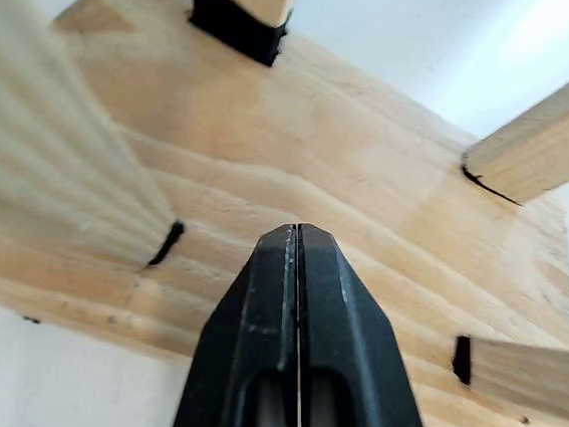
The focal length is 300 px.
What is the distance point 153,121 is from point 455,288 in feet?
0.468

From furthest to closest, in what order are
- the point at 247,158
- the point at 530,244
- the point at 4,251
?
the point at 530,244, the point at 247,158, the point at 4,251

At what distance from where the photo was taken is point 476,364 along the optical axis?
4.37 inches

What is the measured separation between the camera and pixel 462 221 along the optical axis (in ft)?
0.504

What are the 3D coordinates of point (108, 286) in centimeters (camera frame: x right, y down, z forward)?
(-5.1, 2.1, 9.0)

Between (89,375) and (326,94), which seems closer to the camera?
(89,375)

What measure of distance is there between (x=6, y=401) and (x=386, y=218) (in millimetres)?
143

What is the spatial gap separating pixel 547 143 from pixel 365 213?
9.7cm

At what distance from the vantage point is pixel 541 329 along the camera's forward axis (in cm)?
13.7

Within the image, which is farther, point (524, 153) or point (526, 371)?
point (524, 153)

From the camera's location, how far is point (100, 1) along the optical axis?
13.5 cm

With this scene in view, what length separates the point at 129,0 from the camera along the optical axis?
14.0cm

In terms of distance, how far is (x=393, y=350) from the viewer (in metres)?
0.057

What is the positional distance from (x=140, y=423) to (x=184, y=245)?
0.053m

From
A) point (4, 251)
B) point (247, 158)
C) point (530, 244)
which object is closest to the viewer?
point (4, 251)

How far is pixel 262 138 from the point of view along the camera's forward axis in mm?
131

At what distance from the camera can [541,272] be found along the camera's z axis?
0.156 m

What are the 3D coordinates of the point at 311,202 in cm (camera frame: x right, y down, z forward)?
(1.1, -0.5, 12.6)

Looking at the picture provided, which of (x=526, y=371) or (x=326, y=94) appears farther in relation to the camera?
(x=326, y=94)

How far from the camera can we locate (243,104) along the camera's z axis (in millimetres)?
135

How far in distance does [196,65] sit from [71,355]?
116mm

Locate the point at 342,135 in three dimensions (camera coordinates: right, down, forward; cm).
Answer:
(2.9, -3.8, 15.0)

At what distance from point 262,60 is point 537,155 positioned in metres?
0.144
